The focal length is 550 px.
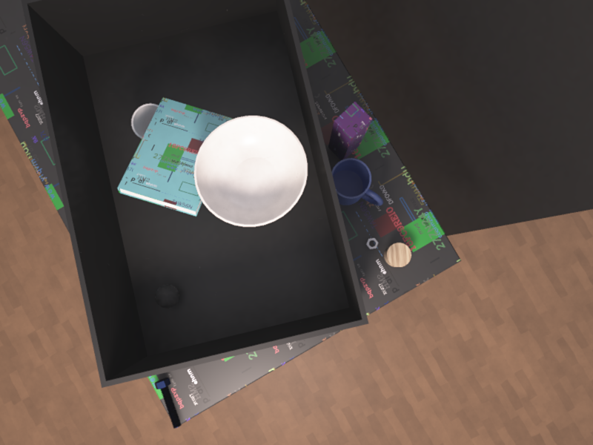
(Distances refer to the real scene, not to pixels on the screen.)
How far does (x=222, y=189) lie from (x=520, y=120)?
0.514m

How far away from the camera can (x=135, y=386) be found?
1.862 m

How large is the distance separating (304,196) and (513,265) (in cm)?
112.9

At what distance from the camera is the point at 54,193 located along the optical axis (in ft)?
3.428

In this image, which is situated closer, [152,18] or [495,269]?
[152,18]

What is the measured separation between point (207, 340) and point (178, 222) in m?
0.228

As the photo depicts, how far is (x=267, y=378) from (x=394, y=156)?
108.2 centimetres

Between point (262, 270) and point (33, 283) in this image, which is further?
point (33, 283)

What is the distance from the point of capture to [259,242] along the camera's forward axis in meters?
1.032

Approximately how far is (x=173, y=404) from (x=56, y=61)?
62.9cm

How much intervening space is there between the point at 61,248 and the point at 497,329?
151.8cm

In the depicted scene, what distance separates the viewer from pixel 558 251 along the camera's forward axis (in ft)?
6.173

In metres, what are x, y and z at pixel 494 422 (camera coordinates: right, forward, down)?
(0.661, 1.842, 0.668)

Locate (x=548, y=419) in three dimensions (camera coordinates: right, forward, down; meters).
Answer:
(0.844, 1.841, 0.658)

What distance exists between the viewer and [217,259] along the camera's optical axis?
3.379 feet

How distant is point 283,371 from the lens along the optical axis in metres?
1.861

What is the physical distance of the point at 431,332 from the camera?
186.6cm

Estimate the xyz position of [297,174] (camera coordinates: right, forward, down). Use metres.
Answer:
(0.002, 0.886, -0.077)

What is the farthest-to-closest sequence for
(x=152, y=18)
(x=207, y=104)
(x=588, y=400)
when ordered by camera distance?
1. (x=588, y=400)
2. (x=207, y=104)
3. (x=152, y=18)

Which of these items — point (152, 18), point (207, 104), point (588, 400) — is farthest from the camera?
point (588, 400)

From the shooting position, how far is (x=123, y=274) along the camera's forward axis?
39.08 inches

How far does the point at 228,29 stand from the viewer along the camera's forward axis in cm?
106.2
